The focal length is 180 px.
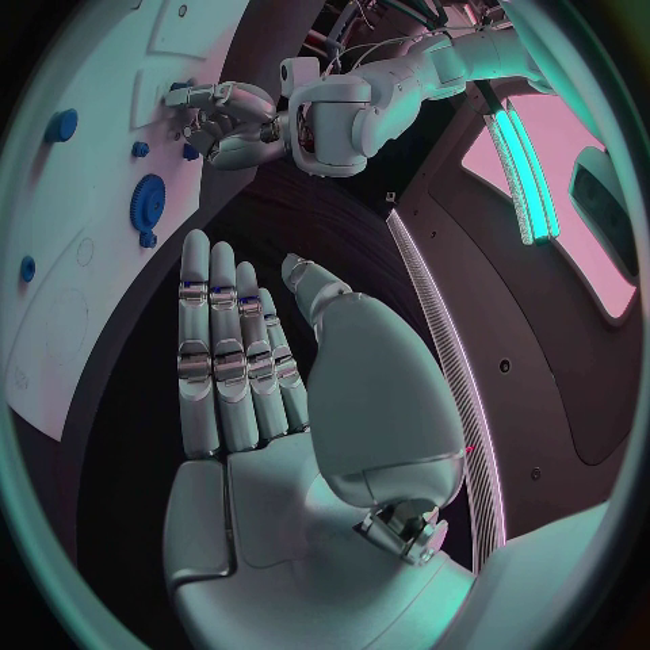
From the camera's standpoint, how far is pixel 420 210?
2292 millimetres

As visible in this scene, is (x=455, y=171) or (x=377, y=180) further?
(x=377, y=180)

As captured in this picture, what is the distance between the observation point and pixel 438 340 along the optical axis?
1.66m

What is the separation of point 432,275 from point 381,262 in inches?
26.20

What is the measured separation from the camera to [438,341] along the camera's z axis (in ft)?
5.43

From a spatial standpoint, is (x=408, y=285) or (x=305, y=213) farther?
(x=408, y=285)

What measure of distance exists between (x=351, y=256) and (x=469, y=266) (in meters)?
1.23

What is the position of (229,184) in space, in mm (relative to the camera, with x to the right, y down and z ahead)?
(-255, -314, 416)

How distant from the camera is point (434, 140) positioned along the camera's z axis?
6.896 ft

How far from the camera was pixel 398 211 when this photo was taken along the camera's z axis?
2.85 metres

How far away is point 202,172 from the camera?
257mm

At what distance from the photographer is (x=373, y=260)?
1836mm

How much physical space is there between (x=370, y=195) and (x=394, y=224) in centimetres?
58.6

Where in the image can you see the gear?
[145,203]

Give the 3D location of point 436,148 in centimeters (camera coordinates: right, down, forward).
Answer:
(190.2, -230.9, 206.7)

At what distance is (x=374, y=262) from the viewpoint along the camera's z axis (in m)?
1.83

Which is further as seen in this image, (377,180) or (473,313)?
(377,180)

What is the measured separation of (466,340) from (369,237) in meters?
1.44
